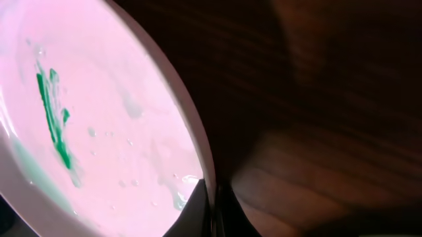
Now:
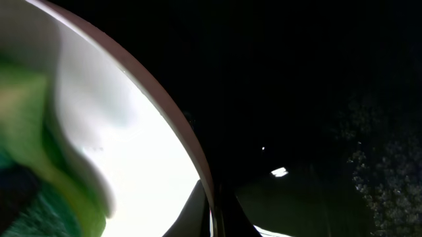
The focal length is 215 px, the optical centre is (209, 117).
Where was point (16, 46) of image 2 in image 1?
out of view
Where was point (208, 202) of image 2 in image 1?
on the gripper
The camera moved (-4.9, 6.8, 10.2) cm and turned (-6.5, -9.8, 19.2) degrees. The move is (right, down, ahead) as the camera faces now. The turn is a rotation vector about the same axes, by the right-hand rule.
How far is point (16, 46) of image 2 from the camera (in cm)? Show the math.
Match in image 1: out of view, so can't triangulate
Estimated depth ≈ 10.1 cm
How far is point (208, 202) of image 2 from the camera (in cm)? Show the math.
Match in image 1: it moves with the camera, so can't triangulate
Estimated depth ≈ 7.7 cm
